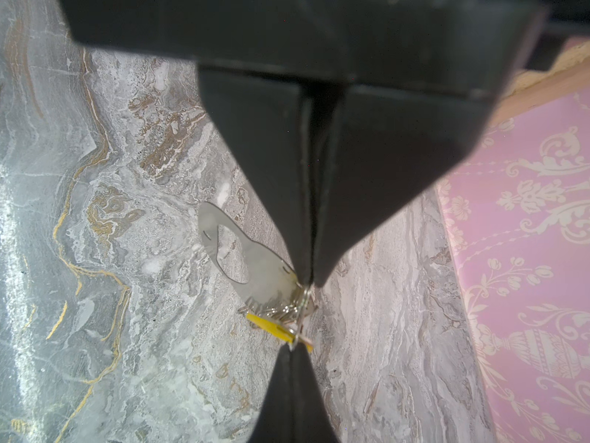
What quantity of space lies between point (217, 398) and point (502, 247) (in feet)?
1.876

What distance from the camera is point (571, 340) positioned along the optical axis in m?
0.446

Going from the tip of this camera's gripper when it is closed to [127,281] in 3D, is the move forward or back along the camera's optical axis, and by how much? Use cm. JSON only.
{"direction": "forward", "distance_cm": 16.5}

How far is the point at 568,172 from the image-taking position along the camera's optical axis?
0.415 m

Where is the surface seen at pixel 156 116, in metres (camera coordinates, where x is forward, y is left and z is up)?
(0.294, 0.167, 0.119)

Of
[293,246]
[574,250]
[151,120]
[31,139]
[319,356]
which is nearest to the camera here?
[293,246]

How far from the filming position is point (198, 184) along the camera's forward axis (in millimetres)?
308

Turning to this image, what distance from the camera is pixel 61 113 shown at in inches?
9.83

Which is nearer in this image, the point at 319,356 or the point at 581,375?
the point at 319,356

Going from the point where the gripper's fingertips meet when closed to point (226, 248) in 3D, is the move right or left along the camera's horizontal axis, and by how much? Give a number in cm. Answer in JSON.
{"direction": "left", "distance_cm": 8.4}

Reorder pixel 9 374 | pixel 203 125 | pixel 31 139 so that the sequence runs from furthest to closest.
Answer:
1. pixel 203 125
2. pixel 31 139
3. pixel 9 374

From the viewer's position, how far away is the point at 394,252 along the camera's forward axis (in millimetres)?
469

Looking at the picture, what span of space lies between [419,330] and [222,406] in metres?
0.366

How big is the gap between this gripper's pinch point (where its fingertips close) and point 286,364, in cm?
1.5

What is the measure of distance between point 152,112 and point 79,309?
21.2cm

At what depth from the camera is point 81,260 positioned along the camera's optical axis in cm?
24.3

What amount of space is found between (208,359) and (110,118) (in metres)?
0.276

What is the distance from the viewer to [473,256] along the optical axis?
55.6cm

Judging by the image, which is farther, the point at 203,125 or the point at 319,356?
the point at 319,356

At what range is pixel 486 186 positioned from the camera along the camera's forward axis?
515 mm

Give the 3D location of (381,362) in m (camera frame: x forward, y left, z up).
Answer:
(0.417, -0.143, -0.217)

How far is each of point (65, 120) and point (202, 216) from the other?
0.535 ft

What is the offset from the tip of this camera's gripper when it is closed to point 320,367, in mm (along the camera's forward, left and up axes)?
(265, -39, -147)

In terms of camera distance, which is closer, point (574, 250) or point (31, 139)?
point (31, 139)

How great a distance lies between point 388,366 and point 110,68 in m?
0.555

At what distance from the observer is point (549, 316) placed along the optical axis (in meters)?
0.465

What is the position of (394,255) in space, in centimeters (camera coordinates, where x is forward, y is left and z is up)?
(46.8, -18.5, -5.9)
